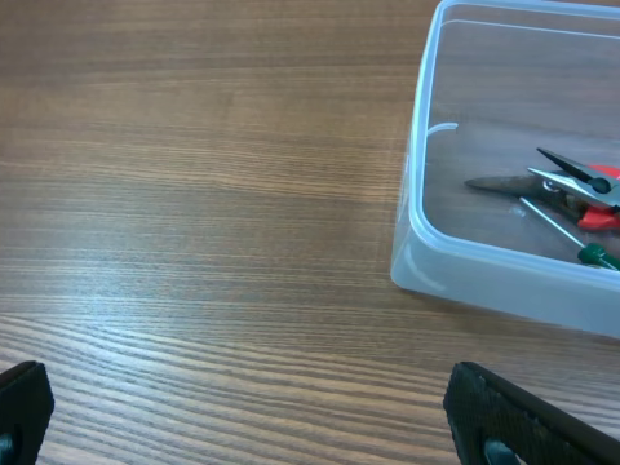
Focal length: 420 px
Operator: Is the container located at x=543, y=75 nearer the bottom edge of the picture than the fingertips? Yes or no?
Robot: no
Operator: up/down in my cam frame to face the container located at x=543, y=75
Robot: up
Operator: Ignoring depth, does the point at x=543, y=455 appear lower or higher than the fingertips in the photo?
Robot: lower
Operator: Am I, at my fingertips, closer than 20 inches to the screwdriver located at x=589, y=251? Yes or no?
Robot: yes
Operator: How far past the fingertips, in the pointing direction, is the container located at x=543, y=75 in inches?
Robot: 10.3 inches
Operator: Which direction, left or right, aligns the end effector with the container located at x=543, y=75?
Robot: right
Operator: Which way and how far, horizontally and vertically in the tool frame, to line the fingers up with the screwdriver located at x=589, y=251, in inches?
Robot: right 9.2 inches, down 2.6 inches
